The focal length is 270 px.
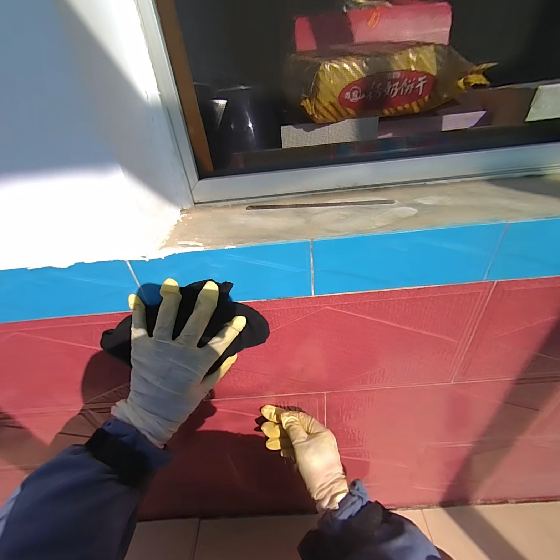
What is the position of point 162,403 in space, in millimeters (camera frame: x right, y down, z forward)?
(-128, 134, 299)

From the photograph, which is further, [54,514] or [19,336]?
[19,336]

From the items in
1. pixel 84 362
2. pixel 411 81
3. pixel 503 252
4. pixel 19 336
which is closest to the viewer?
pixel 503 252

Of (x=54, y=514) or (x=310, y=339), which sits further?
(x=310, y=339)

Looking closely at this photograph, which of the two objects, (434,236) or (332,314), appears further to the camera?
(332,314)

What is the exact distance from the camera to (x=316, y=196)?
0.365 m

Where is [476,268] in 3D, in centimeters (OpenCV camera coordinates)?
(22.1, -1.3, 30.8)

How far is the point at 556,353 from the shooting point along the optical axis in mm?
401

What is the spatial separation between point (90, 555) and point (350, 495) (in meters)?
0.270

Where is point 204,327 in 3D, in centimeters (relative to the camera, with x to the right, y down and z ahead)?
(-8.5, 5.4, 30.9)

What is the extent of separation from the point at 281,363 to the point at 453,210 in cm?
29.0

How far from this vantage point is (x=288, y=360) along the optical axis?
39.5 cm

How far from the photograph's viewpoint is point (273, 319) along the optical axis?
34.4cm

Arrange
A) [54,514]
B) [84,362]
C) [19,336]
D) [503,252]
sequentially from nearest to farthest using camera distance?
[54,514], [503,252], [19,336], [84,362]

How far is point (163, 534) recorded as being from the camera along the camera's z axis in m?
0.708

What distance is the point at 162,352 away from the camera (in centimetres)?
30.1

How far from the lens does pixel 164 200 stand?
33.2 centimetres

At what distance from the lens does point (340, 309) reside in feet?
1.104

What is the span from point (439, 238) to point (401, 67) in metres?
0.361

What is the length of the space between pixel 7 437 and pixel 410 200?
141.2 centimetres

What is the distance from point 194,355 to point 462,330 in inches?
13.50

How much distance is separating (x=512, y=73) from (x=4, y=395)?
1137mm

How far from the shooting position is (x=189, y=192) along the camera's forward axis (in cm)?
35.9
